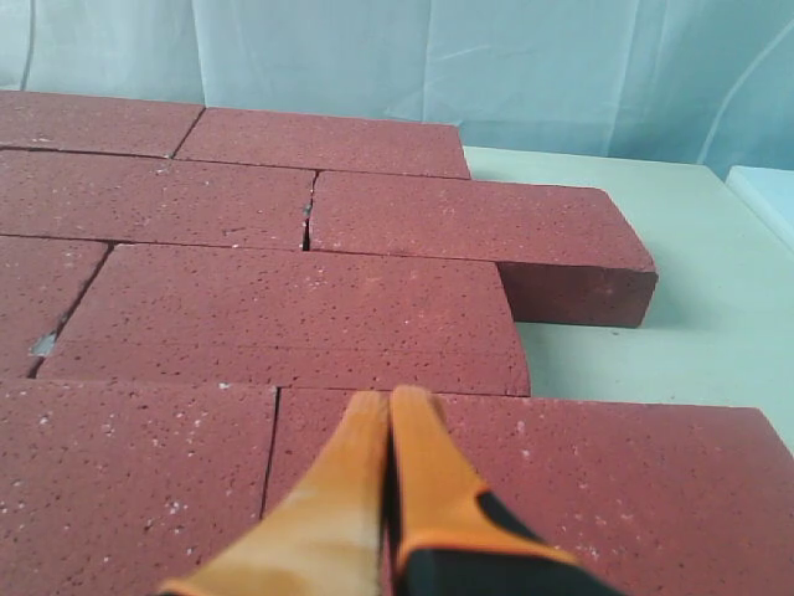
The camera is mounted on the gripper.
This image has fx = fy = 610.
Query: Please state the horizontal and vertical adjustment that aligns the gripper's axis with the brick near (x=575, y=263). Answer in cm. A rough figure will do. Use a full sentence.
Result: To center the brick near (x=575, y=263) on the tool axis, the gripper moves 12 cm to the right and 6 cm down.
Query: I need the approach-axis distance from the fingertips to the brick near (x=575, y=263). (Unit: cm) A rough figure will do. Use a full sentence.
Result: The brick near (x=575, y=263) lies ahead of the gripper tips, along the gripper axis, by 28 cm.
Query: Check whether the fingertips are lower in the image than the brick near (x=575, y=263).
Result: Yes.
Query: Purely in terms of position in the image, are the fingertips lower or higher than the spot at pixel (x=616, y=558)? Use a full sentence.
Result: In the image, the fingertips appear higher than the spot at pixel (x=616, y=558).
